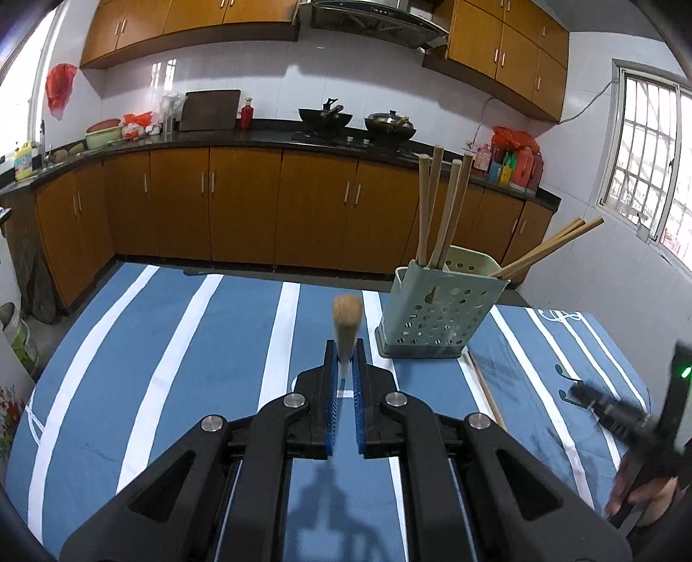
Query: What is the range offset of the point at (159, 246) behind the green holder at pixel (437, 310)?
Result: about 1.04 m
Query: Is the point at (355, 262) less than 4 m away from where the picture was taken? (Y/N)
Result: Y
Query: Compared with the point at (188, 308), is the point at (437, 91) closer to the camera? (Y/N)
Result: N
Query: 0.7 m — is the point at (253, 286) closer than that to the camera? (Y/N)
Result: Y
Query: From this vantage point, how far off is the point at (326, 106)?
Result: about 1.27 m
Query: Camera-to-point at (266, 106) range?
Result: about 1.48 m
